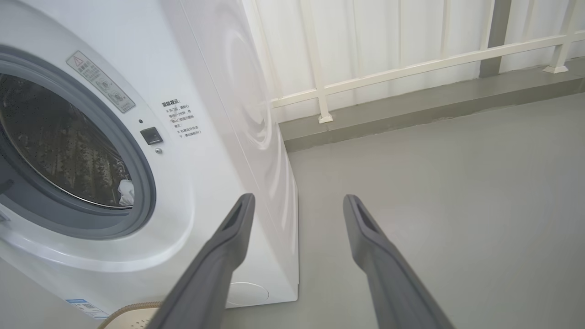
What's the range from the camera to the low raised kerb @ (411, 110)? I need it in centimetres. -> About 107 cm.
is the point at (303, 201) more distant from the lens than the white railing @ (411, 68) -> No
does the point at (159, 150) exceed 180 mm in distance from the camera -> Yes
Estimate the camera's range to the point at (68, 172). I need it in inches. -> Around 22 in.
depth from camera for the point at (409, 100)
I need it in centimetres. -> Somewhere near 116 cm.
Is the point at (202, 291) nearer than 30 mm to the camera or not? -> No
